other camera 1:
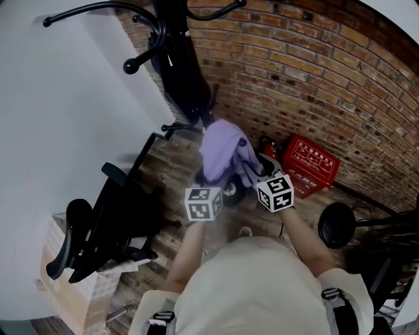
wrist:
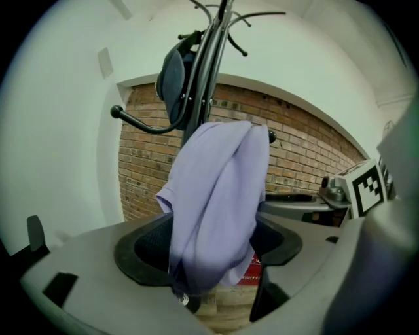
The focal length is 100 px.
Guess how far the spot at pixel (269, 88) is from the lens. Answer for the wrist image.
~41.5 cm
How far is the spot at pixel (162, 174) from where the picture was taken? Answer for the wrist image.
~62.9 cm
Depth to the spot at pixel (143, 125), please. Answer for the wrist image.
~13.5 cm
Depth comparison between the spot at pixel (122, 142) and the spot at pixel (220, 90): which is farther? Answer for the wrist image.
the spot at pixel (122, 142)
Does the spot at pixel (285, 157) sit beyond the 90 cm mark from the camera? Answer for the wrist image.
no
